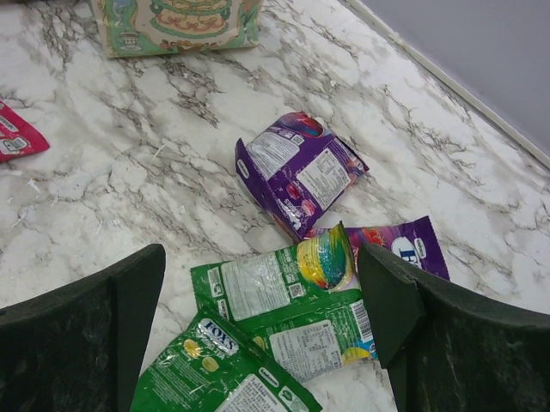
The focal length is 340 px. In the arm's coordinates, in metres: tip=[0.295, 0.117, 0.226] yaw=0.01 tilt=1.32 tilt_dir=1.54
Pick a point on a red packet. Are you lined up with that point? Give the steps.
Red packet: pixel (21, 139)
Where the gripper would land, going straight down: (232, 313)
Gap right in the picture ≈ -0.237 m
Gap up in the picture ≈ 0.178 m
Picture right, in the arm's axes = (cos(yaw), sin(yaw)) = (cos(0.01), sin(0.01)) = (1.000, 0.010)
Picture up, in the arm's axes = (-sin(yaw), cos(yaw)) = (-0.010, 1.000)
Move = gap right × picture right + gap up × picture up = -0.237 × (1.000, 0.010) + 0.178 × (-0.010, 1.000) = (-0.239, 0.176) m
Goal = tip + move = (0.295, 0.117) + (-0.239, 0.176) = (0.056, 0.293) m
Length of the move = √((-0.239)² + 0.176²) = 0.297 m
Lined up (within 0.02 m)? 0.297 ≥ 0.02, so no
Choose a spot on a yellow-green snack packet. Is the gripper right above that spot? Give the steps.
Yellow-green snack packet: pixel (293, 296)
Where the gripper would land, going straight down: (232, 313)
Gap right in the picture ≈ 0.055 m
Gap up in the picture ≈ 0.012 m
Picture right, in the arm's axes = (cos(yaw), sin(yaw)) = (cos(0.01), sin(0.01)) = (1.000, 0.010)
Picture up, in the arm's axes = (-sin(yaw), cos(yaw)) = (-0.010, 1.000)
Move = gap right × picture right + gap up × picture up = 0.055 × (1.000, 0.010) + 0.012 × (-0.010, 1.000) = (0.055, 0.013) m
Goal = tip + move = (0.295, 0.117) + (0.055, 0.013) = (0.350, 0.130) m
Length of the move = √(0.055² + 0.013²) = 0.057 m
Lined up (within 0.02 m)? 0.057 ≥ 0.02, so no
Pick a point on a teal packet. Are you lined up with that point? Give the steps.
Teal packet: pixel (212, 369)
Where the gripper would land, going straight down: (232, 313)
Gap right in the picture ≈ -0.015 m
Gap up in the picture ≈ -0.050 m
Picture right, in the arm's axes = (cos(yaw), sin(yaw)) = (cos(0.01), sin(0.01)) = (1.000, 0.010)
Picture up, in the arm's axes = (-sin(yaw), cos(yaw)) = (-0.010, 1.000)
Move = gap right × picture right + gap up × picture up = -0.015 × (1.000, 0.010) + (-0.050) × (-0.010, 1.000) = (-0.014, -0.050) m
Goal = tip + move = (0.295, 0.117) + (-0.014, -0.050) = (0.281, 0.067) m
Length of the move = √((-0.014)² + (-0.050)²) = 0.052 m
Lined up (within 0.02 m)? 0.052 ≥ 0.02, so no
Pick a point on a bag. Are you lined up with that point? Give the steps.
Bag: pixel (136, 27)
Where the gripper would land, going straight down: (232, 313)
Gap right in the picture ≈ -0.128 m
Gap up in the picture ≈ 0.306 m
Picture right, in the arm's axes = (cos(yaw), sin(yaw)) = (cos(0.01), sin(0.01)) = (1.000, 0.010)
Picture up, in the arm's axes = (-sin(yaw), cos(yaw)) = (-0.010, 1.000)
Move = gap right × picture right + gap up × picture up = -0.128 × (1.000, 0.010) + 0.306 × (-0.010, 1.000) = (-0.131, 0.305) m
Goal = tip + move = (0.295, 0.117) + (-0.131, 0.305) = (0.164, 0.422) m
Length of the move = √((-0.131)² + 0.305²) = 0.332 m
Lined up (within 0.02 m)? 0.332 ≥ 0.02, so no
